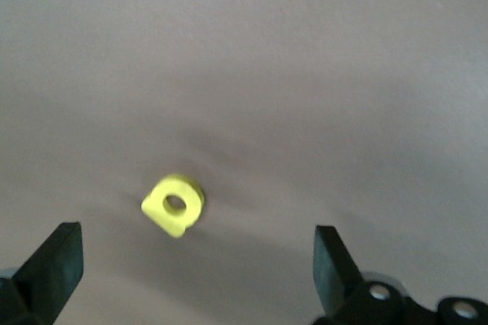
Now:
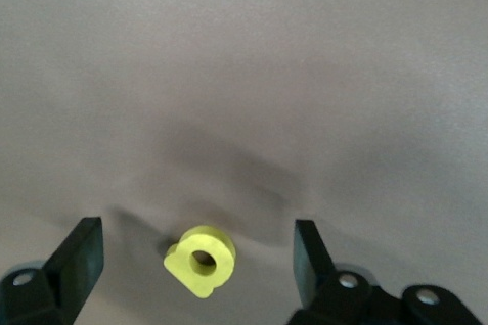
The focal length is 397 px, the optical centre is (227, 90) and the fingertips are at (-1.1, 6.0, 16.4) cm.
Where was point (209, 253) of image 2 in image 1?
[180, 196]
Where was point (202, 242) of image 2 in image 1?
[173, 187]
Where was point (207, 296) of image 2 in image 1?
[180, 236]
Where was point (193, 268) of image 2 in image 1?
[167, 210]
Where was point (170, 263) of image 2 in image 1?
[146, 207]
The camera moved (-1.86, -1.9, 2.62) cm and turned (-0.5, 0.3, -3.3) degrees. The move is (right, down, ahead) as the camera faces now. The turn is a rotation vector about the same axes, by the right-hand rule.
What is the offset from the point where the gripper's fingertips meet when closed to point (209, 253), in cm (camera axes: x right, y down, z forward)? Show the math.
Match in image 1: (180, 196)
Lens distortion: small
Without the rotation = (180, 196) rotated by (0.5, -0.3, 3.3) degrees = (172, 189)
Disparity in y = 189 − 253 = -64 px
Pixels from centre = 189 − 90 = 99 px
Depth = (focal length × move down − pixels from centre × move ahead) / disparity = (397 × (-1.9) − 99 × 2.62) / (-64) = (-754.3 − 259.38) / (-64) = -1013.68 / (-64) = 15.8 cm
Right of the camera = (x − centre x) × depth / focal length = (209 − 227) × 15.8 / 397 = -0.7 cm
Down from the camera = (y − centre y) × depth / focal length = (253 − 90) × 15.8 / 397 = 6.5 cm
Offset = (right, down, depth) − fingertips = (-0.7, 6.5, 15.8) − (-1.1, 6.0, 16.4) = (0.4, 0.5, -0.6) cm
Would the fingertips close on that exact spot? yes
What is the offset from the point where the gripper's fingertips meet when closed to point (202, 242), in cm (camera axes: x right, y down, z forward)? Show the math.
Match in image 1: (173, 187)
Lens distortion: small
Without the rotation = (173, 187) rotated by (0.5, -0.3, 3.3) degrees = (166, 180)
Disparity in y = 180 − 242 = -62 px
Pixels from centre = 180 − 90 = 90 px
Depth = (focal length × move down − pixels from centre × move ahead) / disparity = (397 × (-1.9) − 90 × 2.62) / (-62) = (-754.3 − 235.8) / (-62) = -990.1 / (-62) = 16.0 cm
Right of the camera = (x − centre x) × depth / focal length = (202 − 227) × 16.0 / 397 = -1.0 cm
Down from the camera = (y − centre y) × depth / focal length = (242 − 90) × 16.0 / 397 = 6.1 cm
Offset = (right, down, depth) − fingertips = (-1.0, 6.1, 16.0) − (-1.1, 6.0, 16.4) = (0.1, 0.1, -0.4) cm
Would the fingertips close on that exact spot? yes
